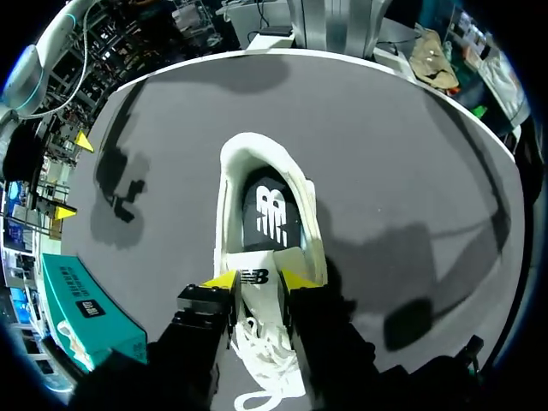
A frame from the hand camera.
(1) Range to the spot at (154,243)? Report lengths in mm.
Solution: 244 millimeters.
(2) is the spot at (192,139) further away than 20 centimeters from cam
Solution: Yes.
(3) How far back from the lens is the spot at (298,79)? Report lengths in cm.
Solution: 26.4 centimeters.
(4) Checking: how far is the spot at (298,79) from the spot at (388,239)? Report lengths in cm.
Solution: 29.4 centimeters.
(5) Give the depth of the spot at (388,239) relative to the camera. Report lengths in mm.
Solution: 188 millimeters.
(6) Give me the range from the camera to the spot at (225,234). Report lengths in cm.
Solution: 14.2 centimeters.
